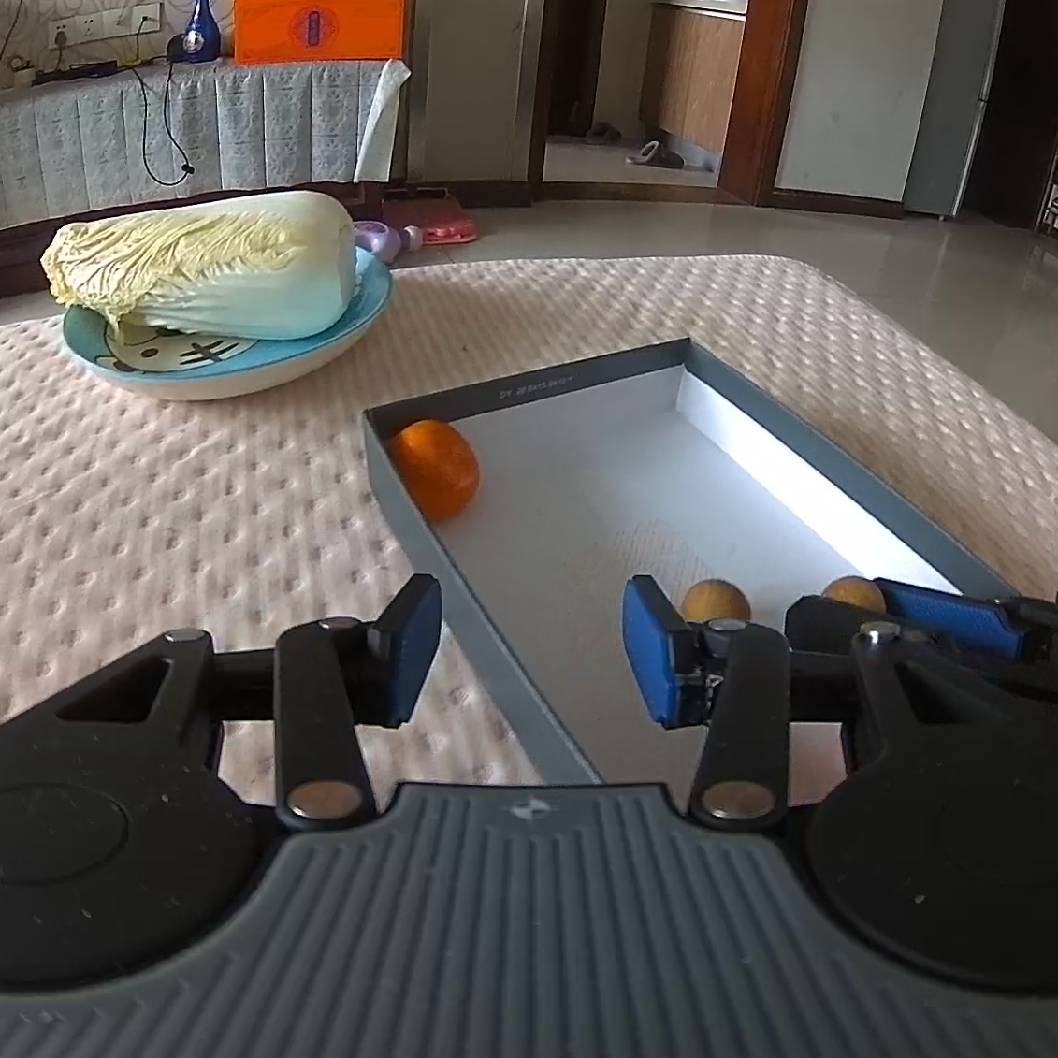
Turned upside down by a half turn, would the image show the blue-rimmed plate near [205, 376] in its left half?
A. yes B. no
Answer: B
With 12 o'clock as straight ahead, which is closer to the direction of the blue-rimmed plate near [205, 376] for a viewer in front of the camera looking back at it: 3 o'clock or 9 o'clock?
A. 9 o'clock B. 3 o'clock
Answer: B
